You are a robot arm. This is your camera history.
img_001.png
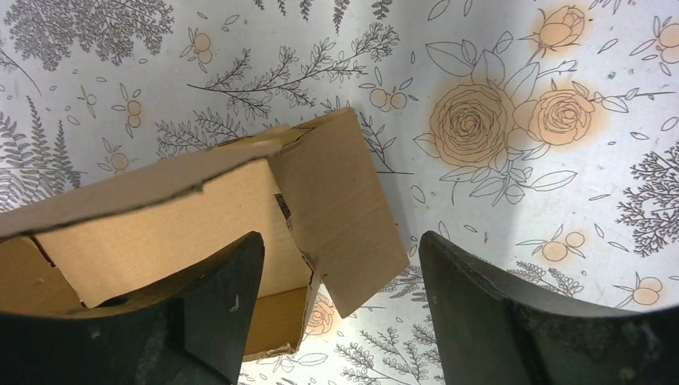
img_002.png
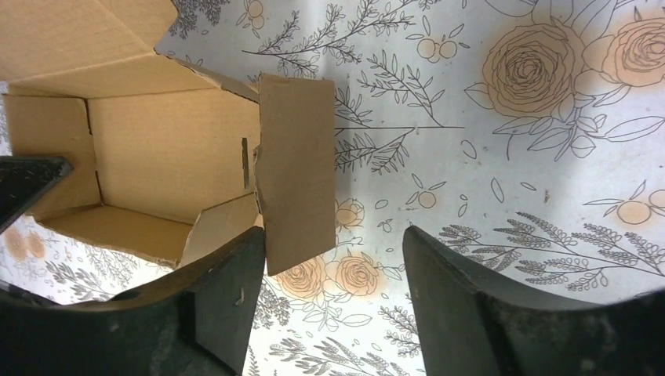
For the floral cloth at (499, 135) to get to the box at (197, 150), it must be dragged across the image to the left.
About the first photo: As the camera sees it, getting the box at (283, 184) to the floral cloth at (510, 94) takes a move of 105 mm right, 44 mm up and 27 mm forward.
